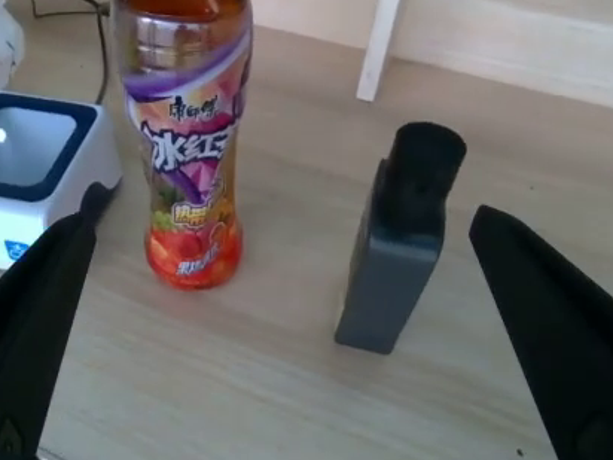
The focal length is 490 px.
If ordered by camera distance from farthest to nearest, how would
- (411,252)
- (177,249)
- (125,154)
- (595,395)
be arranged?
(125,154), (177,249), (411,252), (595,395)

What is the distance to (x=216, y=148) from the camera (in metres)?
0.235

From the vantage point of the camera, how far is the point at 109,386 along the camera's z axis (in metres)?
0.267

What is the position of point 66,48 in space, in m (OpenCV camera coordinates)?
(-0.263, -0.199, 0.508)

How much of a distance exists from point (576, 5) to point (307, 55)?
0.251 meters

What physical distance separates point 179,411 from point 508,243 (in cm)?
21.4

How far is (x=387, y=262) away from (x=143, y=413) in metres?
0.158

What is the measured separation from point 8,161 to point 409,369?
284 millimetres

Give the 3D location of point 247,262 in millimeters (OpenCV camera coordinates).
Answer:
(-42, 23, 338)

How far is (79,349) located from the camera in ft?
0.917

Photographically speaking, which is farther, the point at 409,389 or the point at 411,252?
the point at 409,389

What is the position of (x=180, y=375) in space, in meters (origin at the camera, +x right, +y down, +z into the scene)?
(-0.074, 0.086, 0.277)

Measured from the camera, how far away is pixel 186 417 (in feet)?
0.860

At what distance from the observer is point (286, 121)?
454mm

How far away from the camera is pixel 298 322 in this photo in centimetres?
31.1

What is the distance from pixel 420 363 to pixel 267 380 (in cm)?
9.4

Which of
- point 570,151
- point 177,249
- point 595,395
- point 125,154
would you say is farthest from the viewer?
point 570,151

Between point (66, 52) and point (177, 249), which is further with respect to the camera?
point (66, 52)

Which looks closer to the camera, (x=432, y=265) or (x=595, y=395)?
(x=595, y=395)

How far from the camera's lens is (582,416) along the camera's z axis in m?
0.088

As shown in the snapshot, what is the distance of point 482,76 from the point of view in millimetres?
549

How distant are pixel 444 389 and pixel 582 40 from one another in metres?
0.381

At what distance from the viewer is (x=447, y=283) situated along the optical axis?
34.9cm
